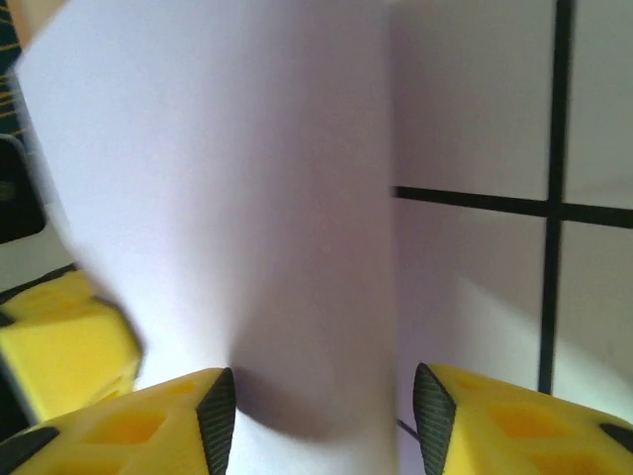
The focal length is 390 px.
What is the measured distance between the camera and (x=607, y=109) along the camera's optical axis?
7.5 cm

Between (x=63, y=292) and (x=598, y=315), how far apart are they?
15.8 cm

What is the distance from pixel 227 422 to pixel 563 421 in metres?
0.068

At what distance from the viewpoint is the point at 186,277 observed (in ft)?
0.321

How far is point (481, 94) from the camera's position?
9.7 cm

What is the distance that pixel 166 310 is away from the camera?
0.105 metres

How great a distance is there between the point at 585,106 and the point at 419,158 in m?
0.047

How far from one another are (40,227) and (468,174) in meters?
0.177

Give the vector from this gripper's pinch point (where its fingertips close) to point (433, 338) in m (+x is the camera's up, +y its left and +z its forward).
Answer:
(0.001, -0.039, 0.043)

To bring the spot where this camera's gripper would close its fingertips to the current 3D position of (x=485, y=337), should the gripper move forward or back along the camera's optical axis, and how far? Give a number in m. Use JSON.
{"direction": "forward", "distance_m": 0.023}

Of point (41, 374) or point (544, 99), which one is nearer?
point (544, 99)

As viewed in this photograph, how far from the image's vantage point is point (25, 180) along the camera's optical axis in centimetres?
16.4

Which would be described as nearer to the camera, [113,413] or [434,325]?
[113,413]

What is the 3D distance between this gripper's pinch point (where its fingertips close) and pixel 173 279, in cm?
4.7

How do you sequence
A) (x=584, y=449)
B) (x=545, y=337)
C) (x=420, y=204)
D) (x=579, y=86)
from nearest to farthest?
(x=584, y=449) → (x=579, y=86) → (x=545, y=337) → (x=420, y=204)

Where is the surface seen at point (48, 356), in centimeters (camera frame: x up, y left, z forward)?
(-3.3, 7.6, 11.0)

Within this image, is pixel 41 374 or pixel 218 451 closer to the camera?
pixel 218 451

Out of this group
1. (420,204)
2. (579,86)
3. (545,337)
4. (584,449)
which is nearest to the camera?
(584,449)

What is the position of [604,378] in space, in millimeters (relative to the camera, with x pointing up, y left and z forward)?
(-32, -67, 89)

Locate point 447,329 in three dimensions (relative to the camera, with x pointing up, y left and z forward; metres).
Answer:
(-0.029, -0.043, 0.129)

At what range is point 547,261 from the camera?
93mm

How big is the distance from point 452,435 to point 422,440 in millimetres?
22

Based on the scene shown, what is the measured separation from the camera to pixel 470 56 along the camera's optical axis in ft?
0.316

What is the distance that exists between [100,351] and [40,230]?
0.307ft

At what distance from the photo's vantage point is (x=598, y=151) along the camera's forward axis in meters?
0.078

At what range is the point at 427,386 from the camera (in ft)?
0.271

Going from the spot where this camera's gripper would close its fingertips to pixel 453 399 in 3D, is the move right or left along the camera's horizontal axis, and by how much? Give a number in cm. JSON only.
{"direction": "right", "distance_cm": 2.3}
